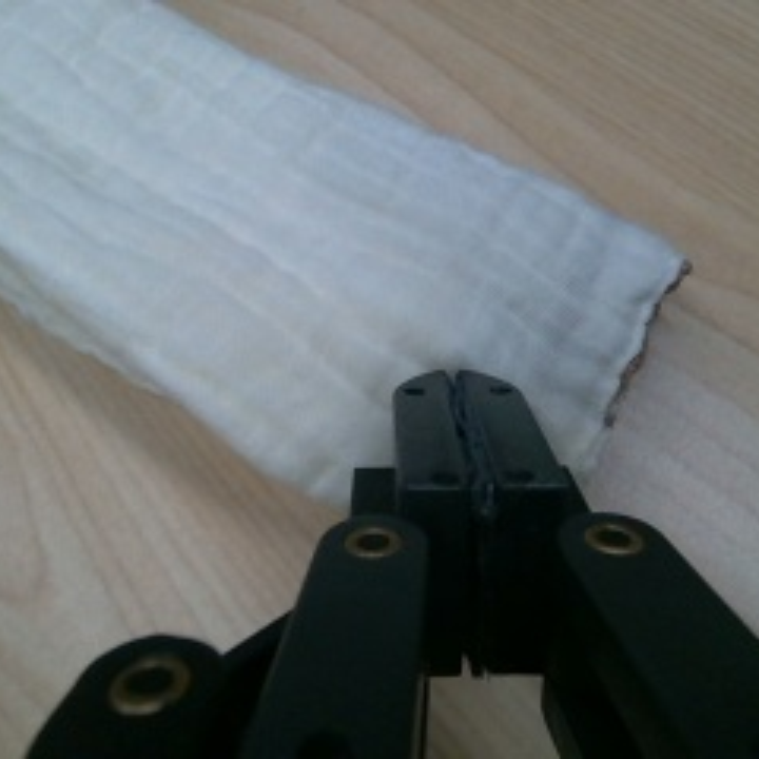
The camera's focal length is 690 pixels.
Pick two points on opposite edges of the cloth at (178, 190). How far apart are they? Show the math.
Real size ~ 6.8 cm
Edges: (103, 359), (241, 51)
Size in pixels = sqrt((241 - 103)**2 + (359 - 51)**2) = 338 px
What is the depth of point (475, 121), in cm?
14.8
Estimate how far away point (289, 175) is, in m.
0.123
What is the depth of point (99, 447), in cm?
12.2
